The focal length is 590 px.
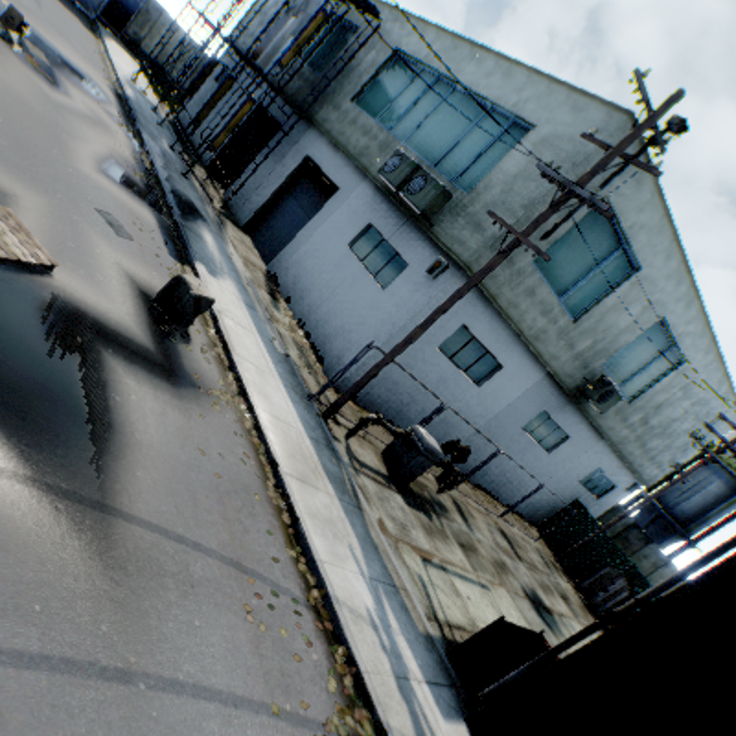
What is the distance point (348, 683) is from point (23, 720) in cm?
464

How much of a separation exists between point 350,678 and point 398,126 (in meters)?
18.6

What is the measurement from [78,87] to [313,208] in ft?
30.7

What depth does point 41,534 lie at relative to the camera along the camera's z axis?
17.4 feet

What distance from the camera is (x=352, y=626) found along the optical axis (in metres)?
8.39

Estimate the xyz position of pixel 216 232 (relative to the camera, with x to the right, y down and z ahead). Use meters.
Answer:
(-5.33, -4.64, 20.42)

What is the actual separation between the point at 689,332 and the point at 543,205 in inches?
388

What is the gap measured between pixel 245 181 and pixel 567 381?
579 inches

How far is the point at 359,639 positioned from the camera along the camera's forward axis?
326 inches

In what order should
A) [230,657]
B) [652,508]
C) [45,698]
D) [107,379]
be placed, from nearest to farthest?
1. [45,698]
2. [230,657]
3. [107,379]
4. [652,508]

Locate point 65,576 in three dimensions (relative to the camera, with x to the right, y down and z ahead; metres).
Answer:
(-2.89, 2.00, 5.16)

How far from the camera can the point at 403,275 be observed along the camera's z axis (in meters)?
17.8

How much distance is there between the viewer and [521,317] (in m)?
18.6

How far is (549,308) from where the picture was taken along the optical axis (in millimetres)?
18815

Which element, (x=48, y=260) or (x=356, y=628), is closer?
(x=356, y=628)

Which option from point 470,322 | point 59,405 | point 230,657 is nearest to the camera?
point 230,657

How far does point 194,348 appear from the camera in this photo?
1183cm

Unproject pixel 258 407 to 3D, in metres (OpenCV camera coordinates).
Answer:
(-2.25, 0.82, 11.73)

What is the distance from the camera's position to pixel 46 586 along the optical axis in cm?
492

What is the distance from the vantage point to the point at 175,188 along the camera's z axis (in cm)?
2042

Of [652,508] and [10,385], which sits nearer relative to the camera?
[10,385]

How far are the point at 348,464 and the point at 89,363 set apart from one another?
690 centimetres

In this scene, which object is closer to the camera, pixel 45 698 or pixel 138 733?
pixel 45 698
